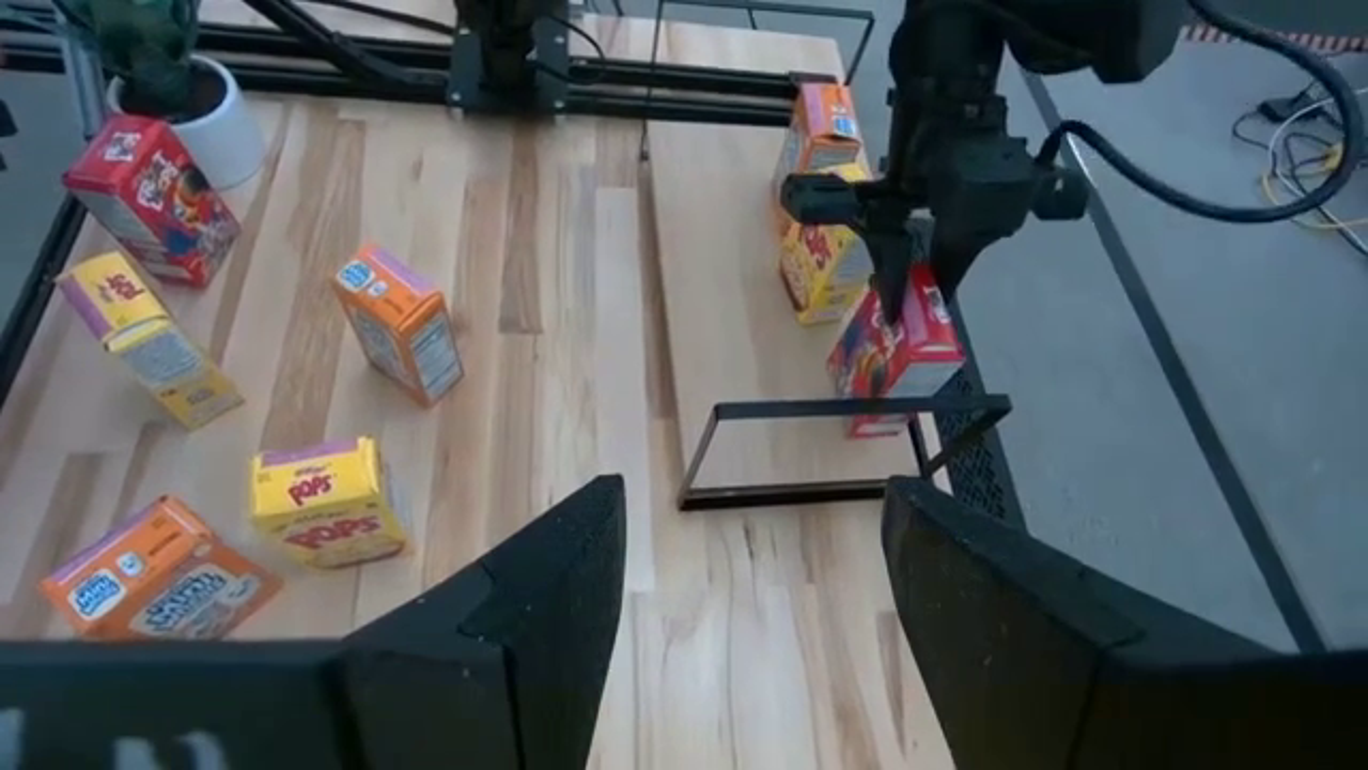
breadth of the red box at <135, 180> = 8.1 centimetres
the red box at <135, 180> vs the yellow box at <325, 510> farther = the red box
